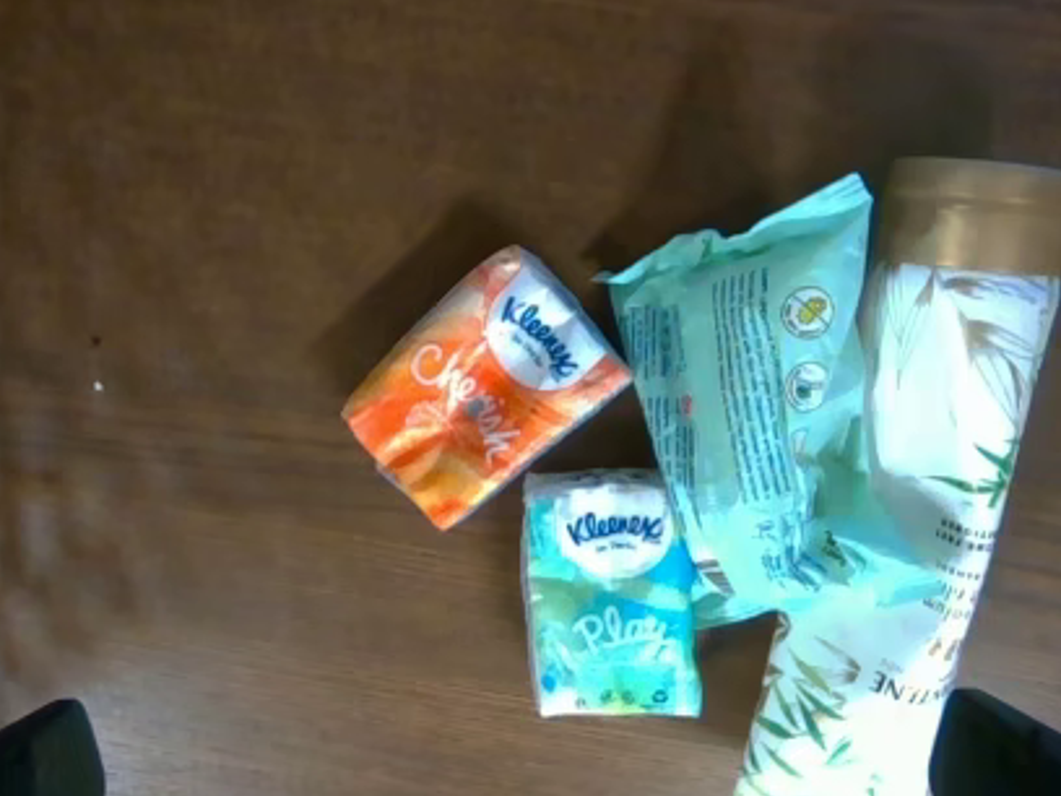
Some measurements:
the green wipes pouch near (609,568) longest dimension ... 3 inches
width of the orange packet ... 2 inches
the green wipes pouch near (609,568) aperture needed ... 2 inches
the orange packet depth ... 10 inches
